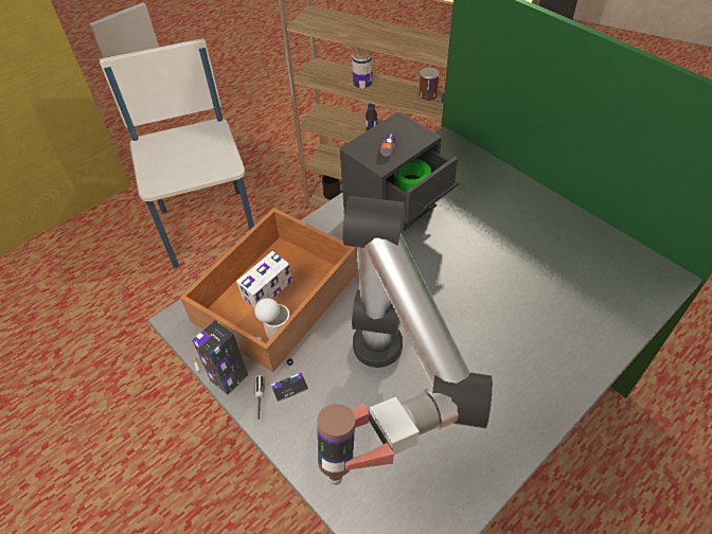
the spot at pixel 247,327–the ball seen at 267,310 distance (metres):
0.16
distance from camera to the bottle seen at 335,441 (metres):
1.01
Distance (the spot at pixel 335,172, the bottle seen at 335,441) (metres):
1.98
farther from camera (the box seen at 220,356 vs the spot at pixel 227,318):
spot at pixel 227,318
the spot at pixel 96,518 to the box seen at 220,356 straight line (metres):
1.09
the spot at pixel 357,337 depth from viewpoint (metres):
1.62
